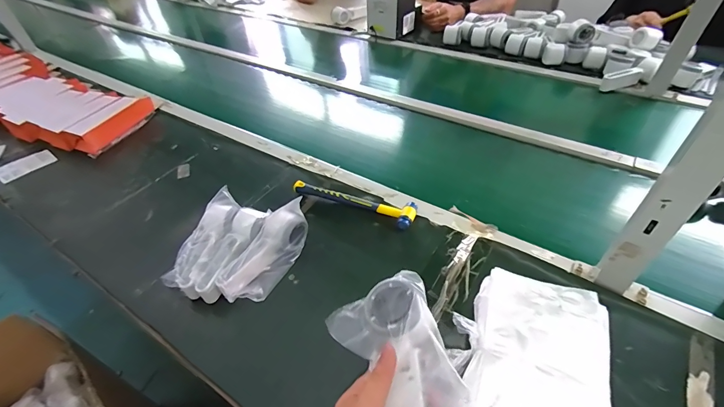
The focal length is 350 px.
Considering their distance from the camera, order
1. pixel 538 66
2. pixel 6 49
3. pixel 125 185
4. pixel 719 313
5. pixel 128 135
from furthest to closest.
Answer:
pixel 6 49, pixel 538 66, pixel 128 135, pixel 125 185, pixel 719 313

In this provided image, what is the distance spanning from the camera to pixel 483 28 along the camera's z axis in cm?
116.2

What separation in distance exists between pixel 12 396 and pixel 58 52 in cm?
123.4

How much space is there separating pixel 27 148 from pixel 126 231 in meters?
0.442

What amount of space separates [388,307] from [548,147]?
0.740m

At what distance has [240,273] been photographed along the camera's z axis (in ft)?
1.757

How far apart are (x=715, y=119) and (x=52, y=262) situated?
1990 mm

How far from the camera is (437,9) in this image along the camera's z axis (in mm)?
1247

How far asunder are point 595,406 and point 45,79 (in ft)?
4.951

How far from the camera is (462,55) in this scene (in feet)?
3.892

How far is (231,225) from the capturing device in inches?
23.36

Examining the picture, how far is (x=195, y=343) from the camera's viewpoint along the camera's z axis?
0.507 metres

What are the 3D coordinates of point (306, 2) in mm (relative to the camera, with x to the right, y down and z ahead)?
(-257, -933, 1636)

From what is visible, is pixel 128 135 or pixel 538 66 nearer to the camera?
pixel 128 135

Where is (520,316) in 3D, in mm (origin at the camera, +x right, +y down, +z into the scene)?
(198, 141, 441)

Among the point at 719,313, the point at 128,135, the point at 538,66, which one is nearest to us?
the point at 719,313

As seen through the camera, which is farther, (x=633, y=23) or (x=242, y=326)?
(x=633, y=23)

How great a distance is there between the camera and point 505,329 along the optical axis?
1.426 ft

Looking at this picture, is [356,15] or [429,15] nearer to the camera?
[429,15]

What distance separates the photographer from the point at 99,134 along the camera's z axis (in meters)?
0.846

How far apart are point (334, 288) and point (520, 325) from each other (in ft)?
0.874

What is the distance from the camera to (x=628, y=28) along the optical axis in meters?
1.091

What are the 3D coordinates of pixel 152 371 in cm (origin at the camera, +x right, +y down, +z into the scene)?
(-73.9, 59.2, 124.3)
